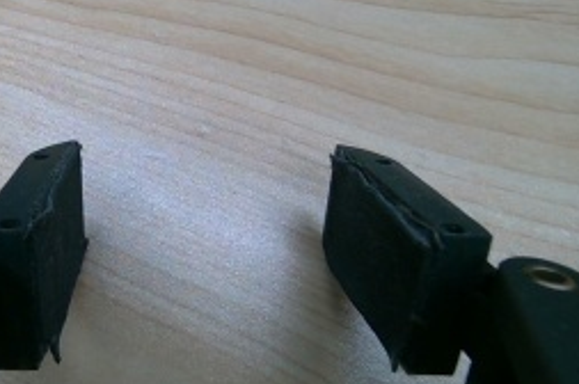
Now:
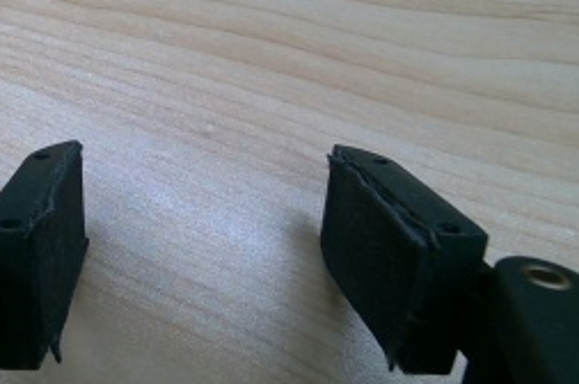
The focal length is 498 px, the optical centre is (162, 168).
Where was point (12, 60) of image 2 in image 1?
[7, 60]
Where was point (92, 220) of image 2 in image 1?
[87, 220]
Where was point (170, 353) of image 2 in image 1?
[163, 353]
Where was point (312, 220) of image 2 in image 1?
[306, 220]
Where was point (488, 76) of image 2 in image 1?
[484, 76]
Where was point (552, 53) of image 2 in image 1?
[549, 53]
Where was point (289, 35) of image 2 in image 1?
[285, 35]
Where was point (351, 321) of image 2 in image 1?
[346, 321]
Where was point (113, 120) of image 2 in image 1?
[108, 120]
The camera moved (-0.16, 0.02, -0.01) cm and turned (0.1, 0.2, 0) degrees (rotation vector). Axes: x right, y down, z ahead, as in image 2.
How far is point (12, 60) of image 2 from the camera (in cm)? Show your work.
Match in image 1: (7, 60)
Lens distortion: small
Corrected for the turn = (7, 60) rotated by (-0.1, -0.2, 0) degrees = (5, 61)
Shift in x = 5 - 12 = -7 px, too small to triangulate
Estimated depth ≈ 13.2 cm
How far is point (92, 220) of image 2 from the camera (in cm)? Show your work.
Match in image 1: (87, 220)
Lens distortion: small
Corrected for the turn = (87, 220) rotated by (-0.1, -0.2, 0) degrees = (85, 221)
Shift in x = 85 - 92 = -7 px, too small to triangulate
Estimated depth ≈ 10.9 cm
